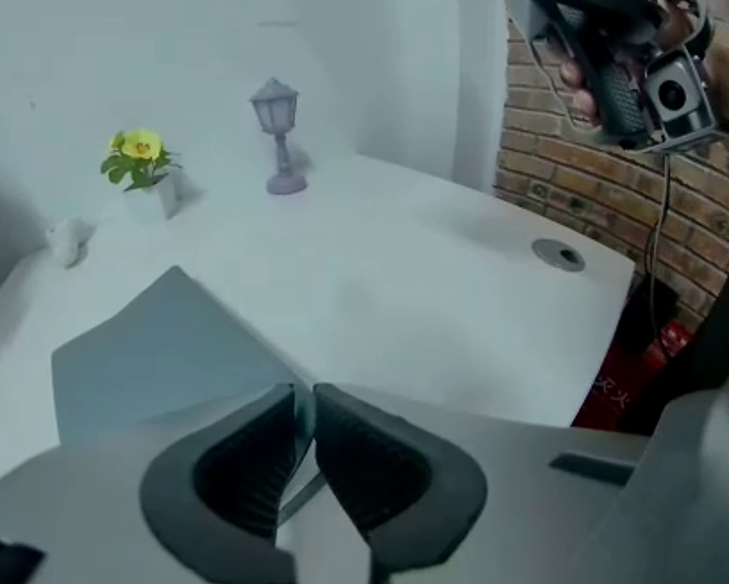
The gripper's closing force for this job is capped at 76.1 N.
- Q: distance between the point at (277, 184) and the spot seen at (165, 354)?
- ~34.6 cm
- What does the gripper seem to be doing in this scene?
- It seems to be handling or folding a grey-blue sheet of cloth or paper on a white table.
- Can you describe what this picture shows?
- A dark two-fingered gripper is over a white table with a grey-blue sheet, a small potted yellow flower and a lantern-shaped ornament, while a hand holds another device with a camera at the upper right.
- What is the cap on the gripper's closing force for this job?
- The closing force is capped at 76.1 N.
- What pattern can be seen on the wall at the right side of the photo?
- A brown brick pattern
